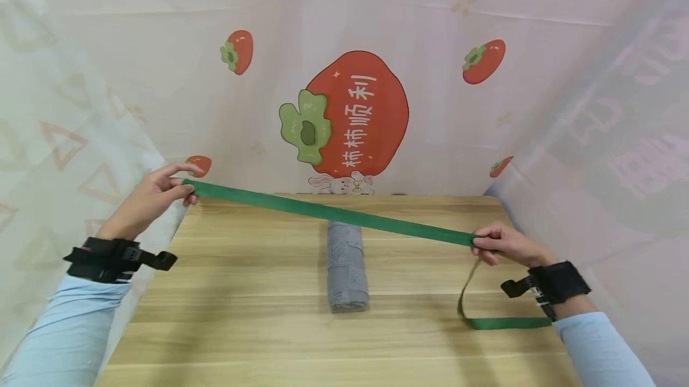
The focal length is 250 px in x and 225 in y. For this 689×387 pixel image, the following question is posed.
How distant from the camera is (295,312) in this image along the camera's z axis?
58.6cm

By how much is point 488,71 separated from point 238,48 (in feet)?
1.57

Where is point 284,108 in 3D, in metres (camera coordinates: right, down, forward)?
(-0.153, -0.218, 0.584)

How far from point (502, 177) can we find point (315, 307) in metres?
0.69

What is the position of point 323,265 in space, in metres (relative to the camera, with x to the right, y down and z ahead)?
(-0.073, 0.210, 0.664)

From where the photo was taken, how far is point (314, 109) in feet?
1.86

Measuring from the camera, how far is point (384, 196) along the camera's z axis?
0.84 meters

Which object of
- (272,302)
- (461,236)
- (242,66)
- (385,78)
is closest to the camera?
(461,236)

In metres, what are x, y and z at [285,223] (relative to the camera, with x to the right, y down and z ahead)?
(-0.194, 0.099, 0.757)

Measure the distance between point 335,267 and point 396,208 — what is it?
33.0cm

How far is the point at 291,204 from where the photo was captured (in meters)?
0.40

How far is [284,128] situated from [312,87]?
0.464 feet

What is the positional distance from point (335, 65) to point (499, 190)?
2.183 feet

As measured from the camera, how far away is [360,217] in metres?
0.42

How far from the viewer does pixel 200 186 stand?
399 mm

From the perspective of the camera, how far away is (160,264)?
0.37 meters

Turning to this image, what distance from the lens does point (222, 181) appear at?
2.378 feet

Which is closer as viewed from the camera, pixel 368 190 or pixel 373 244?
pixel 373 244

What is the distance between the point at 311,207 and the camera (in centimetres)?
40.9

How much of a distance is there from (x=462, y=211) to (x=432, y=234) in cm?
46.5

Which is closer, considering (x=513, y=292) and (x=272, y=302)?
(x=513, y=292)

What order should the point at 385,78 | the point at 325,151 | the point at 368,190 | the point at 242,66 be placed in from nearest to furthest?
the point at 242,66, the point at 385,78, the point at 325,151, the point at 368,190

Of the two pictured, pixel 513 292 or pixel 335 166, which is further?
pixel 335 166
